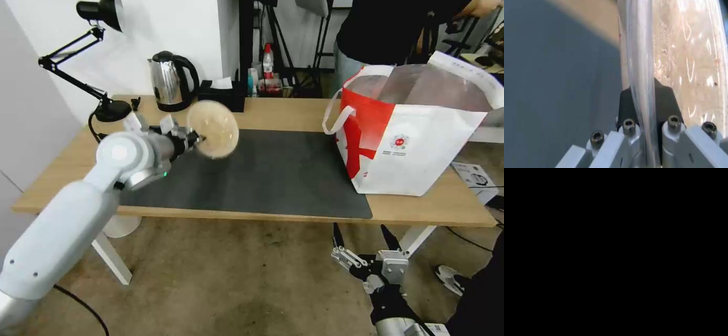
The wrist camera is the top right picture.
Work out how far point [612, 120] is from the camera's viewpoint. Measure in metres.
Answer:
0.331 m
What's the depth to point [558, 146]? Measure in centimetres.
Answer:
25.8 cm
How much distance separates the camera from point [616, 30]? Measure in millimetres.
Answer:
431 mm
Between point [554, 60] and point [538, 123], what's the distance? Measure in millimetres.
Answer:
90 mm
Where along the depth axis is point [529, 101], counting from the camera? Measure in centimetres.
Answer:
25.8 cm
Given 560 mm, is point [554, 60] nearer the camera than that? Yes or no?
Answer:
Yes
